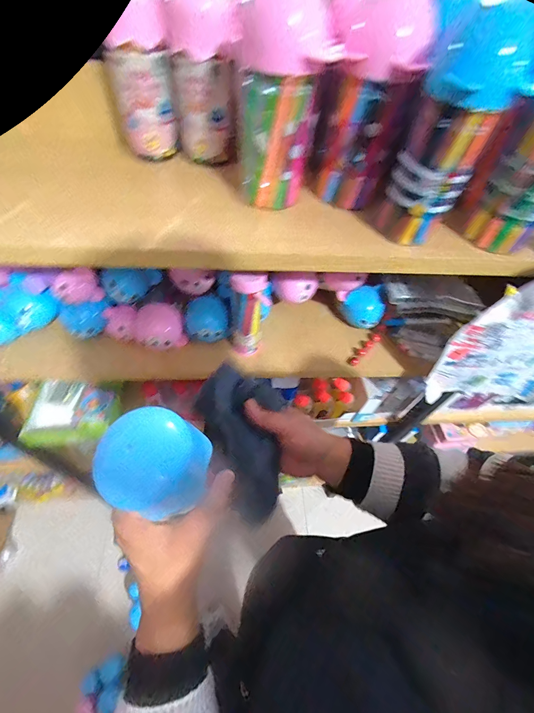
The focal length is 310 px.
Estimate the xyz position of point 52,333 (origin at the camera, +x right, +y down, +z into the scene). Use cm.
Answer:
(-36.5, -3.9, 52.5)

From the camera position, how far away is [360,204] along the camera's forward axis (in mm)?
402

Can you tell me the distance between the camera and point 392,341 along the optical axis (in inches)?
23.65

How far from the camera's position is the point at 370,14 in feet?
1.128

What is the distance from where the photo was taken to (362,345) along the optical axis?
1.963 feet

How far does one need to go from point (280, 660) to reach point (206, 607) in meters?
0.079

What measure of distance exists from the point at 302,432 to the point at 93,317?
15.99 inches

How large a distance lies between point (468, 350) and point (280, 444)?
0.346m

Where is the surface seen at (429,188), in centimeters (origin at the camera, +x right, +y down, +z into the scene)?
(17.2, -17.7, 32.6)

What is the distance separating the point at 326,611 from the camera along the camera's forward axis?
11.81 inches

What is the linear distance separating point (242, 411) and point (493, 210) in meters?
0.371

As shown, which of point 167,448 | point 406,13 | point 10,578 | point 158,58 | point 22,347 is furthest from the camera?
point 10,578

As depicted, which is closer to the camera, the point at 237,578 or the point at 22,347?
the point at 237,578

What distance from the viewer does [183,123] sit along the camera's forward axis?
43.1 centimetres

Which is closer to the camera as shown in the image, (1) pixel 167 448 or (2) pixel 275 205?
(1) pixel 167 448

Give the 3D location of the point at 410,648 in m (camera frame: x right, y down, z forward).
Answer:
(0.126, 0.257, 0.271)

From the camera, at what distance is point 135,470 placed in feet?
0.697

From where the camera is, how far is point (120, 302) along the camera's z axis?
20.25 inches

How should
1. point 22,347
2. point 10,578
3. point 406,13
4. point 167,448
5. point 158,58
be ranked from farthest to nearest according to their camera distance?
point 10,578 → point 22,347 → point 158,58 → point 406,13 → point 167,448

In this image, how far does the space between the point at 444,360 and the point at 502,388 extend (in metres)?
0.174

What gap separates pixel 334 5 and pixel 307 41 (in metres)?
0.181

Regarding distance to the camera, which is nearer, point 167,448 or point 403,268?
point 167,448

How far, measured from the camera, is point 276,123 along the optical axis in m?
0.332
